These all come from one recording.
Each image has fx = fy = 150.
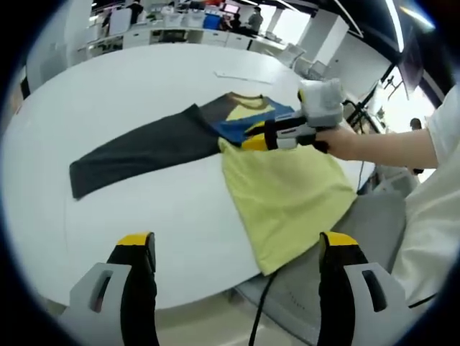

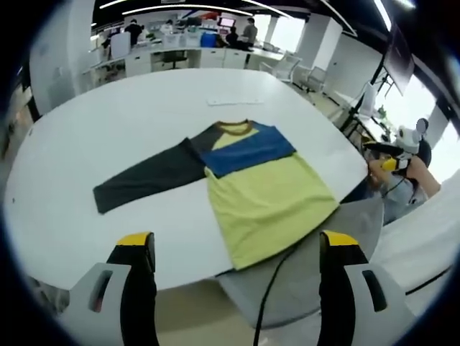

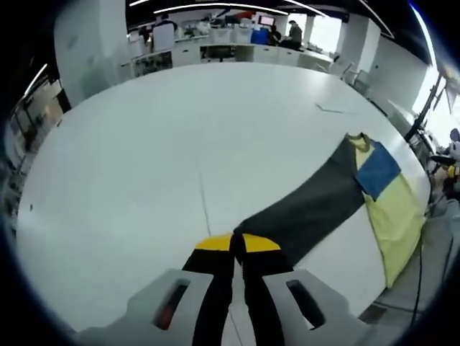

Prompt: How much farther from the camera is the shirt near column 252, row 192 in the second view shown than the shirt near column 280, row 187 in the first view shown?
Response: 9.5 centimeters.

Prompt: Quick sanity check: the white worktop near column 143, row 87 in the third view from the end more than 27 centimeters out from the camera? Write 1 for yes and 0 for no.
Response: 1

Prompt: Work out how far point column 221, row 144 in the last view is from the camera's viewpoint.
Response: Roughly 32.2 centimeters.

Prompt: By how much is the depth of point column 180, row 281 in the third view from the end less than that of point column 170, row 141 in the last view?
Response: 16.8 centimeters.

